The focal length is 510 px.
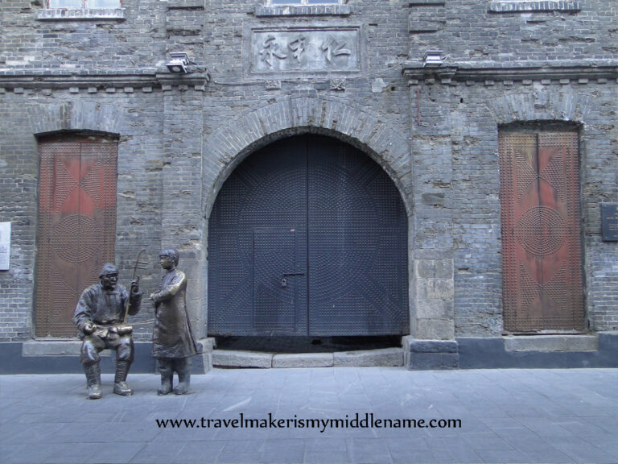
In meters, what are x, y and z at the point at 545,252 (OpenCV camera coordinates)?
(3.63, 0.32, 7.90)

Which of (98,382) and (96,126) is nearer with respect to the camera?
(98,382)

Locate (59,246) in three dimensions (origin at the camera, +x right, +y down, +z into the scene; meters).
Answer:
(-3.88, 0.23, 7.96)

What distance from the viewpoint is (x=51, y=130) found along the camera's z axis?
7.92 meters

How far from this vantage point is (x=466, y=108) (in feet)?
26.0

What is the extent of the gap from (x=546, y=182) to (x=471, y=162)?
1.27 metres

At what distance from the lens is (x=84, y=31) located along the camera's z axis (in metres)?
8.08

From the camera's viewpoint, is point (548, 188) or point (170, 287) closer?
point (170, 287)

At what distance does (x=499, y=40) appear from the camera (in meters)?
7.98

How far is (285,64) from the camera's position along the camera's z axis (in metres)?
8.05

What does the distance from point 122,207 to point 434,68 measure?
17.0ft

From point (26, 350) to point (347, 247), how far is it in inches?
201

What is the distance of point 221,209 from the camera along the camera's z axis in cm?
843

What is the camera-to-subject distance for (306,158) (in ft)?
27.6

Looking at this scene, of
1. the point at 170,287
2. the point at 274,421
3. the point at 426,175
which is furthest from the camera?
the point at 426,175

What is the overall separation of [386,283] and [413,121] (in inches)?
101

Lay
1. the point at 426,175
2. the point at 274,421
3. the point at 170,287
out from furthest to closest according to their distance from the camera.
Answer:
the point at 426,175, the point at 170,287, the point at 274,421

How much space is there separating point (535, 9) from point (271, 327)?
6.49 meters

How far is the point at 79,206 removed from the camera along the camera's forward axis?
26.3 feet

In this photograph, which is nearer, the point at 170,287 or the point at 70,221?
the point at 170,287

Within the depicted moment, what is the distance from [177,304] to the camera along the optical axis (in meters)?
6.20

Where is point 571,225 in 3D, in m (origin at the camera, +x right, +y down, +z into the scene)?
(4.06, -0.09, 7.93)

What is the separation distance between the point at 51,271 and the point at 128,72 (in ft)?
10.8
